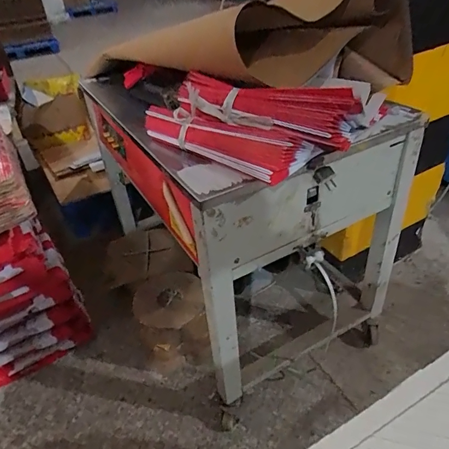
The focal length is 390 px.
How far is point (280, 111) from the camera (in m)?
0.70
